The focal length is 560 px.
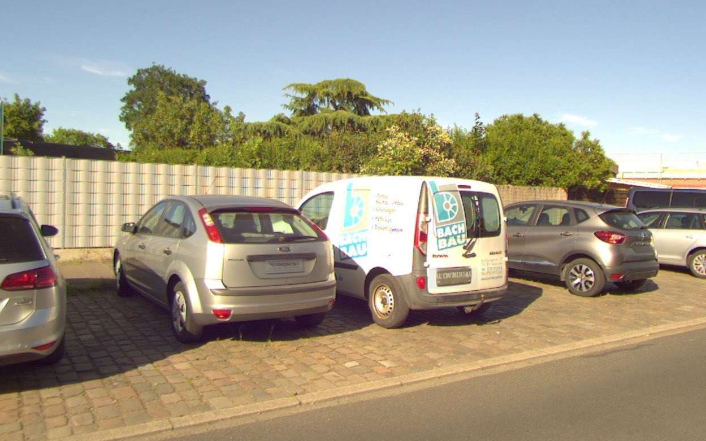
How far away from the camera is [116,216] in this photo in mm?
10729

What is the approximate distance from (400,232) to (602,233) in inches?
183

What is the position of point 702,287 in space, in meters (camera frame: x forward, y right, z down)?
(10.54, 6.42, 1.17)

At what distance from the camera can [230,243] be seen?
541cm

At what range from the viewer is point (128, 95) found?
7188 centimetres

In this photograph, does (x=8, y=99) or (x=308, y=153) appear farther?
(x=8, y=99)

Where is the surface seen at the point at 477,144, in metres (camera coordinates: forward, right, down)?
(19.00, 4.20, -2.47)

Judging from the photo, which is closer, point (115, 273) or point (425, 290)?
point (425, 290)

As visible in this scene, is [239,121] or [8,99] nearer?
[239,121]

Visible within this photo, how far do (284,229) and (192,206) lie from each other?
1037 mm

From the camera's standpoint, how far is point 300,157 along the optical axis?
1691 centimetres

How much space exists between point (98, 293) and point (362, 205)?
3.94m

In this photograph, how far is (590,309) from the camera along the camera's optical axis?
315 inches

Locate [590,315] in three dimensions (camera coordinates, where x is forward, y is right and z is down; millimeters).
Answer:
(7530, 3128, 1207)

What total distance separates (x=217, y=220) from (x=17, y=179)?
20.2 ft

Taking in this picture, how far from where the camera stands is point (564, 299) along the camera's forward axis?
869 centimetres

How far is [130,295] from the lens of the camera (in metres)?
7.63

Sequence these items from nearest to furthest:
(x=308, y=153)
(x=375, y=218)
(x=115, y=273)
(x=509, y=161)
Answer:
(x=375, y=218), (x=115, y=273), (x=308, y=153), (x=509, y=161)

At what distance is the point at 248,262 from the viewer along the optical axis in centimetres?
551

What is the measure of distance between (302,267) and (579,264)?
5835 mm

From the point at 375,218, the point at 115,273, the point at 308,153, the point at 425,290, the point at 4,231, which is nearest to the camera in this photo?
the point at 4,231

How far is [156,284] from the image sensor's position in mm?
6205

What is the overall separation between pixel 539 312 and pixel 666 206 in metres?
7.49
